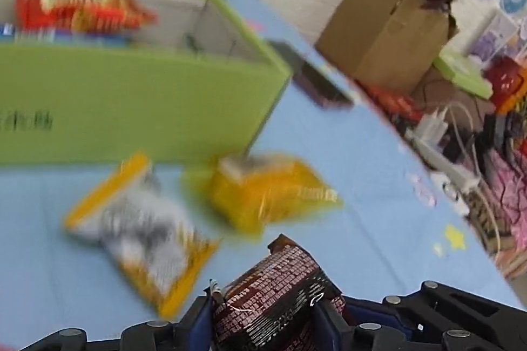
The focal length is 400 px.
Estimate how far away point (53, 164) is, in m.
0.235
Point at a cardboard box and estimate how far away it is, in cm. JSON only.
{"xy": [380, 36], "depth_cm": 80.7}
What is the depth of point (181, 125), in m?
0.261
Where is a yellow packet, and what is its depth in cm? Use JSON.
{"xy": [152, 238], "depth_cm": 21.0}
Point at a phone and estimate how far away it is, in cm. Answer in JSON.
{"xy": [308, 78], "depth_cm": 51.8}
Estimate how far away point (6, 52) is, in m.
0.162
